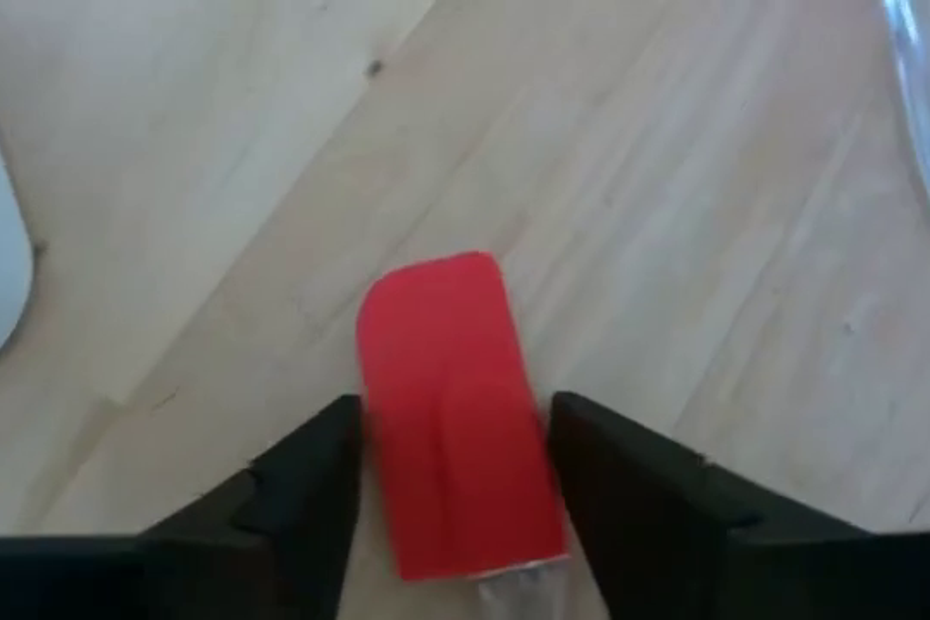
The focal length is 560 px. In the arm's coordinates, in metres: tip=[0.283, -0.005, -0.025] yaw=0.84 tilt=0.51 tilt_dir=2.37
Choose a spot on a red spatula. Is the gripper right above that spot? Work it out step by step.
Red spatula: pixel (467, 474)
Going straight down, the gripper lands at: (452, 412)
Error right in the image ≈ 0.000 m
Error up in the image ≈ -0.009 m
Image right, in the arm's axes = (cos(yaw), sin(yaw)) = (cos(0.84), sin(0.84)) = (0.667, 0.745)
Image up, in the arm's axes = (-sin(yaw), cos(yaw)) = (-0.745, 0.667)
Move = error right × image right + error up × image up = 0.000 × (0.667, 0.745) + (-0.009) × (-0.745, 0.667) = (0.007, -0.006) m
Goal = tip + move = (0.283, -0.005) + (0.007, -0.006) = (0.290, -0.011) m
Distance to move = √(0.007² + (-0.006)²) = 0.009 m
Lined up (within 0.02 m)? 0.009 < 0.02, so yes
